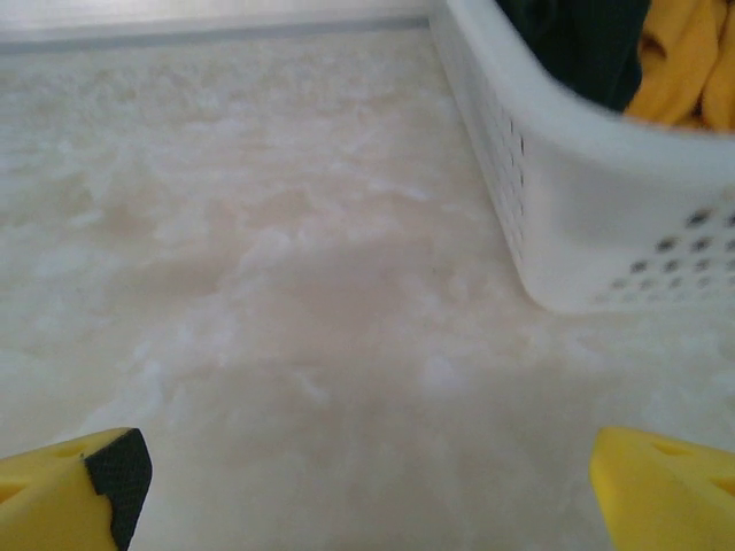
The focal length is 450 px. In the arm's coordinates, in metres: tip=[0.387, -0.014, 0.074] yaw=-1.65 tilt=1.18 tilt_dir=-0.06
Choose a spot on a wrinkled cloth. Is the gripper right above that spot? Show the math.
Wrinkled cloth: at (687, 39)
Where the gripper would land: (379, 527)
Offset right in the picture ≈ 0.134 m
Offset up in the picture ≈ 0.162 m
Picture right, in the arm's axes = (cos(yaw), sin(yaw)) = (cos(-1.65), sin(-1.65)) = (-0.079, -0.997)
Picture up, in the arm's axes = (-sin(yaw), cos(yaw)) = (0.997, -0.079)
Move = offset right · picture right + offset up · picture up = 0.134 · (-0.079, -0.997) + 0.162 · (0.997, -0.079) = (0.151, -0.146) m
Goal = tip + move = (0.387, -0.014) + (0.151, -0.146) = (0.538, -0.160) m
Distance to move = √(0.151² + (-0.146)²) = 0.210 m
Lined up (within 0.02 m)? 0.210 ≥ 0.02, so no
